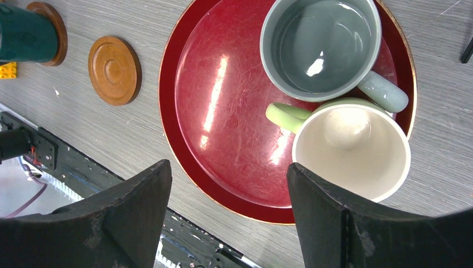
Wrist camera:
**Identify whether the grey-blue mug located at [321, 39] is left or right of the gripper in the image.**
Right.

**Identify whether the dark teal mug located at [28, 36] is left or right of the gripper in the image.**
Left.

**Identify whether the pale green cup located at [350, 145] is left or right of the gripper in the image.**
Right.

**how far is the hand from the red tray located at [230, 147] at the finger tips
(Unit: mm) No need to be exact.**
About 192 millimetres.

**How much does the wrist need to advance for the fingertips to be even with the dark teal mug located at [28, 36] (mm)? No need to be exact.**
About 293 millimetres.

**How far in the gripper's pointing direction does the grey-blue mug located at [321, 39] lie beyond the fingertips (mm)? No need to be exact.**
About 159 millimetres.

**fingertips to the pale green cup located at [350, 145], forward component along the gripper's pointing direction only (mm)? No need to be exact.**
About 83 millimetres.

